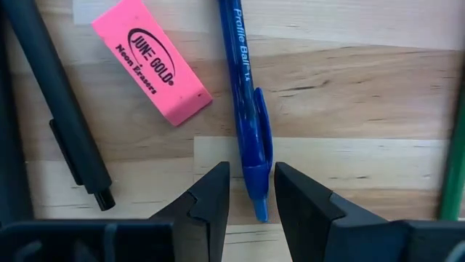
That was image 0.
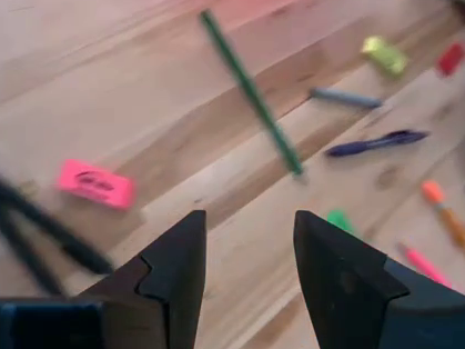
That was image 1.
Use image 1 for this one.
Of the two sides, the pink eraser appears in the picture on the left.
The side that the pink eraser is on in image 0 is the left.
